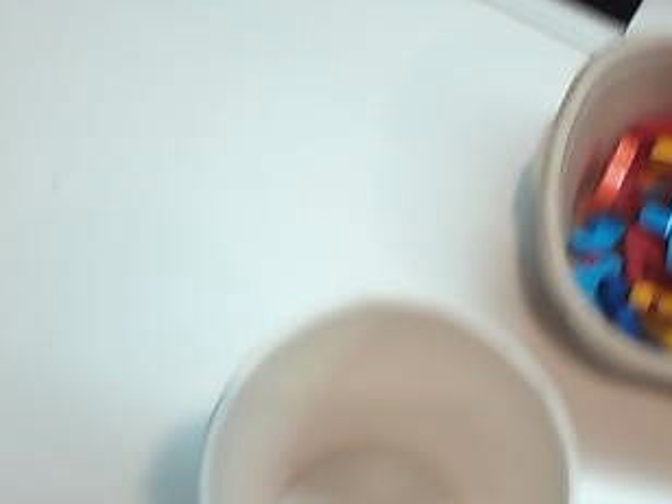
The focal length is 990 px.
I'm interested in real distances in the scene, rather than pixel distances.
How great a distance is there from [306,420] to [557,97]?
0.162 m

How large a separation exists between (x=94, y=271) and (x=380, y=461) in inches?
3.95

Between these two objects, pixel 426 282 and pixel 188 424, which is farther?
pixel 426 282

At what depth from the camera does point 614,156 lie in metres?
0.302

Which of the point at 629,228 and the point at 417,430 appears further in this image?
the point at 629,228

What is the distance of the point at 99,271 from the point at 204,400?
5.0 cm

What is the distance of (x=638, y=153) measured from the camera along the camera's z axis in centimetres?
30.8

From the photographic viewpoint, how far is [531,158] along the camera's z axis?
1.070ft

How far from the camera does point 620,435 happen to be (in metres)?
0.283

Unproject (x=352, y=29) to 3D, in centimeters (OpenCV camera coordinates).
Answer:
(0.6, -7.6, 34.7)

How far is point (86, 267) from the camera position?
301mm

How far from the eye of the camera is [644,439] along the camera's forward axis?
0.283 m

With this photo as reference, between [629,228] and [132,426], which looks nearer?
[132,426]

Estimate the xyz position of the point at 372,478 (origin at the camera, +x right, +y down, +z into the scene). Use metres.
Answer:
(0.010, 0.062, 0.269)

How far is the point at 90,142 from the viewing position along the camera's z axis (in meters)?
0.320

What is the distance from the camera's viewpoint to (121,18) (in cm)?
34.3

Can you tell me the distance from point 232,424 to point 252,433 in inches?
0.51

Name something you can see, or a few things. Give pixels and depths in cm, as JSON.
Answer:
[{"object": "paper cup", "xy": [387, 478], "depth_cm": 26.8}, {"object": "oval tray", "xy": [588, 118], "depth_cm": 29.1}]
